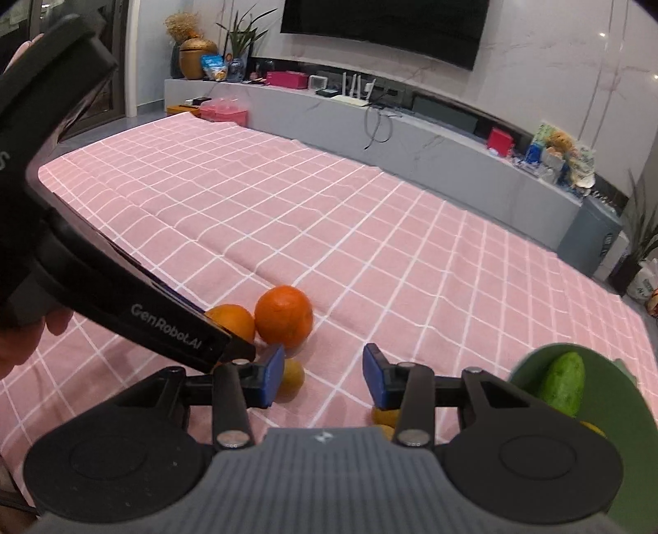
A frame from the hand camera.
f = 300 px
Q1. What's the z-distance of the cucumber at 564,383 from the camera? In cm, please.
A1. 13.4 centimeters.

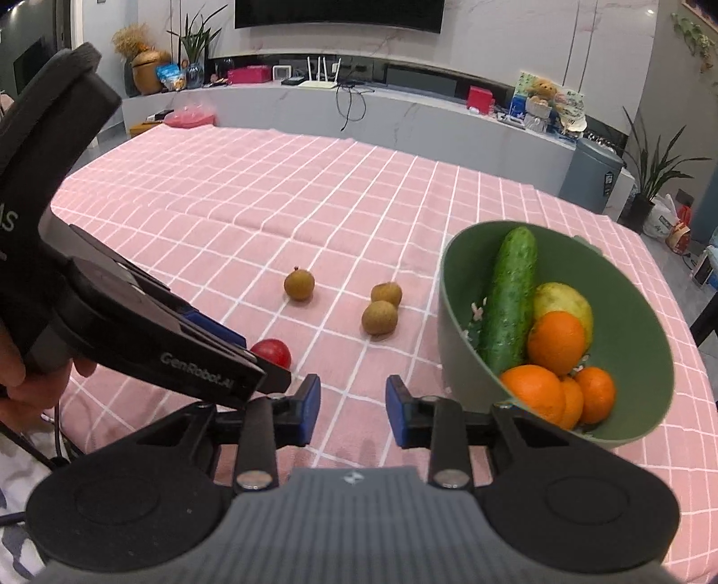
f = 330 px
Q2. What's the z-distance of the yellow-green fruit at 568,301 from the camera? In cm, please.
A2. 21.9 centimeters.

